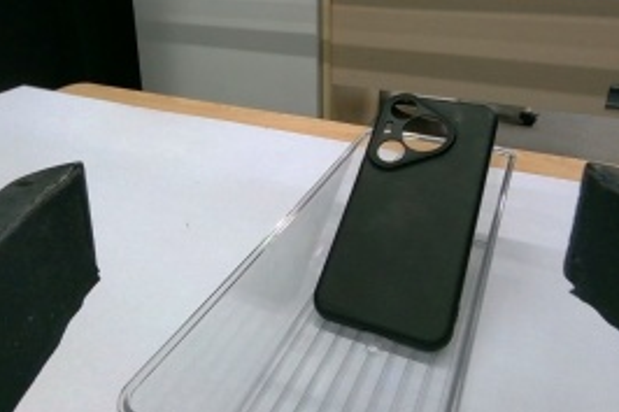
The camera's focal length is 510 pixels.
From the camera, how far is the tray (cm)?
25.2 cm
Compute the depth of the wooden desk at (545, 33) in camera coordinates. (in cm)
132.7 cm
Is the phone case small enough across to fit a 3 cm opening?
nope
